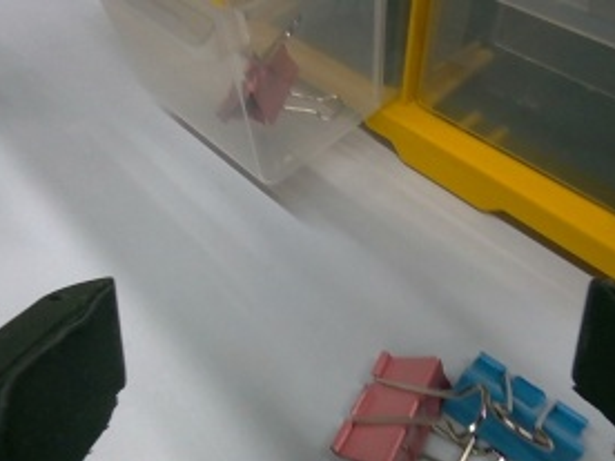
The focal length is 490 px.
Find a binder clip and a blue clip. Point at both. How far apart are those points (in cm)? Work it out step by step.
Binder clip: pixel (270, 81), depth ≈ 16.9 cm
Blue clip: pixel (531, 428), depth ≈ 15.3 cm
Gap across the image ≈ 14.4 cm
Depth gap = 16.9 - 15.3 = 1.6 cm
Total distance = √(gap across the image² + depth gap²) = √(14.4² + 1.6²) = 14.5 cm
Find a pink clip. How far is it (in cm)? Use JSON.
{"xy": [377, 446], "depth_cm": 15.4}
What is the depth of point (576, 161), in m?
0.187
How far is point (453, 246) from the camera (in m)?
0.216
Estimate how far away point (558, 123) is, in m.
0.182
